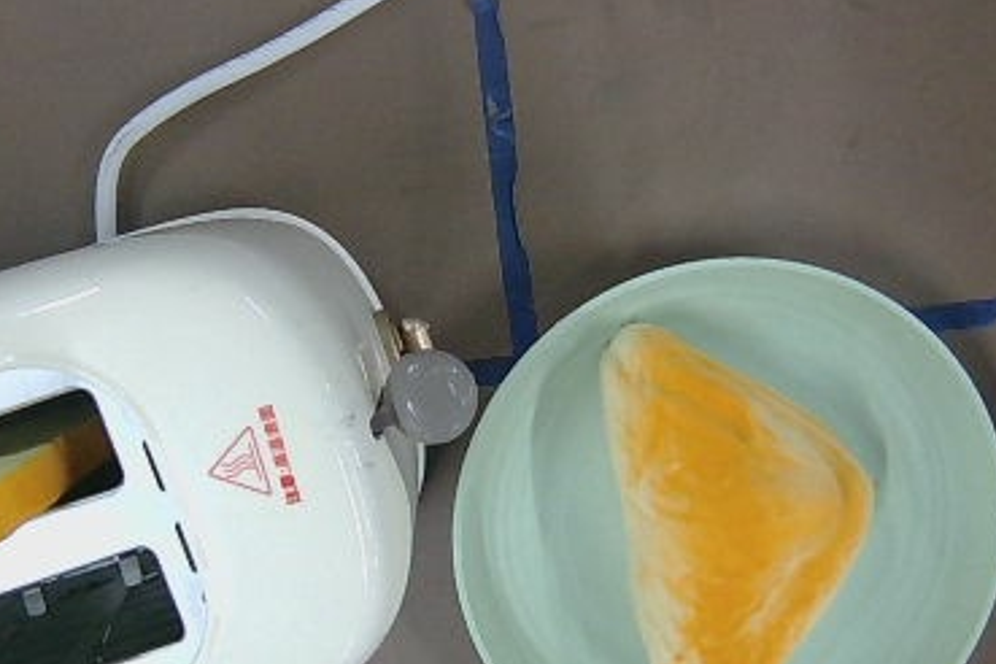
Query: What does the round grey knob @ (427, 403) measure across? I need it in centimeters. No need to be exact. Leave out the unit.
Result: 2
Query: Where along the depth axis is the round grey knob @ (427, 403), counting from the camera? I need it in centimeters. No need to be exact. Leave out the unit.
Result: 32
